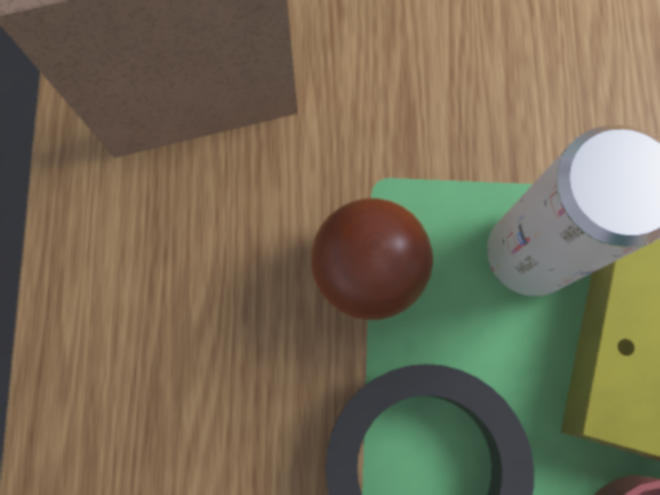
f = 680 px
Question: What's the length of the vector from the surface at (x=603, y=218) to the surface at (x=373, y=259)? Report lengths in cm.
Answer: 11.1 centimetres.

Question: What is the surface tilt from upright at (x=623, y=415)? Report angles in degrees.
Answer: 90 deg.

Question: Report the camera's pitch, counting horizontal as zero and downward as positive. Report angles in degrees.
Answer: 77 deg.

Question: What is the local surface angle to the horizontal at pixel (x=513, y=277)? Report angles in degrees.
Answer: 90 deg.

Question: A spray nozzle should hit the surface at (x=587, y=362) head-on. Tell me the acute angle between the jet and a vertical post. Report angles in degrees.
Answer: 90 deg.

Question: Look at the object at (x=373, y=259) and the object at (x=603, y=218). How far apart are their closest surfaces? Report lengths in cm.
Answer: 3.8 centimetres.

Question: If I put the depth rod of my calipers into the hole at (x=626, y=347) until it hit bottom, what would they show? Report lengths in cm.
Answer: 0.7 centimetres.

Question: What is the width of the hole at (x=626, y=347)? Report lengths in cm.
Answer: 0.9 centimetres.

